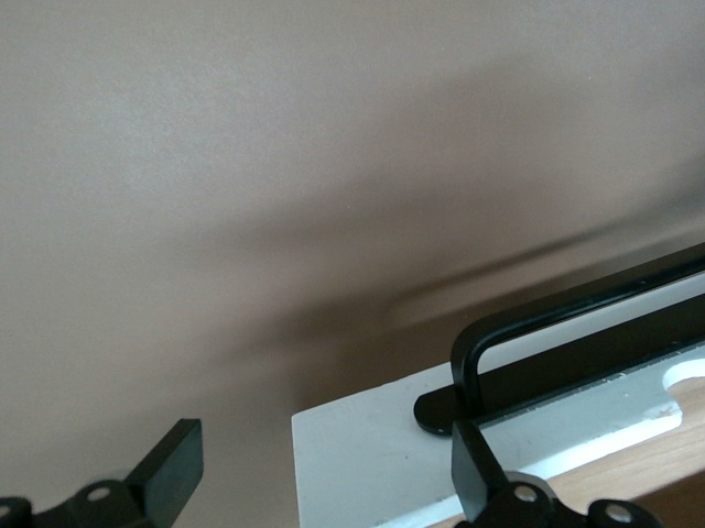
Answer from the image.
[request] From the camera's point of view, how much farther is pixel (650, 40) than pixel (197, 92)? Reply in plain English.
[reply] Measured from the camera, pixel (650, 40) sits behind pixel (197, 92) by 1.9 inches.
[request] distance camera pixel (160, 323)
Reply in plain English.
[reply] From the lens, pixel (160, 323) is about 11.6 inches away.
[request] Find the distance between pixel (314, 110) and the camera. Reply in plain English.
[reply] Pixel (314, 110) lies at roughly 10.9 inches from the camera.
[request] Identify whichever of pixel (65, 26) and pixel (297, 407) lies farther from the camera. Reply in plain English.
[reply] Of pixel (65, 26) and pixel (297, 407), the more remote from the camera is pixel (297, 407).
[request] What distance is pixel (423, 253) from the camera at? Reply in plain English.
[reply] In this image, the depth of pixel (423, 253) is roughly 12.5 inches.
